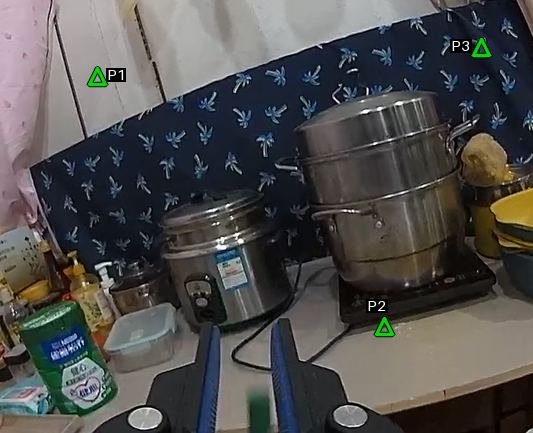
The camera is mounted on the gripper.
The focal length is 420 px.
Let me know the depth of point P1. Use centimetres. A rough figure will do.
118 cm.

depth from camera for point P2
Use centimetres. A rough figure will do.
69 cm.

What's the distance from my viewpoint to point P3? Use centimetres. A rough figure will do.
87 cm.

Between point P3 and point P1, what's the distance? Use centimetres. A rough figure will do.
107 cm.

